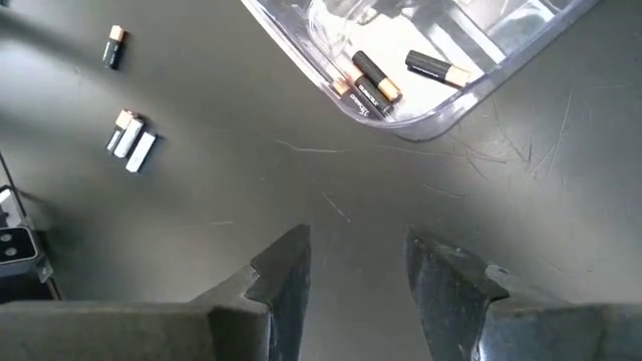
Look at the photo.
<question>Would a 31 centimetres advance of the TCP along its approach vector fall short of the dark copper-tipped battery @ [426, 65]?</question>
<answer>Nope.</answer>
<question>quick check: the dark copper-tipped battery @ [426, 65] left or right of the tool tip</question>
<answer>Right.</answer>
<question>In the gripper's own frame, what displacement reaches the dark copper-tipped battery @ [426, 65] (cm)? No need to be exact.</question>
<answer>It's 6 centimetres right, 5 centimetres up and 14 centimetres forward in the gripper's frame.</answer>
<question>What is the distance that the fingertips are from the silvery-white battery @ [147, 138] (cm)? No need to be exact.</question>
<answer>About 28 centimetres straight-line.</answer>
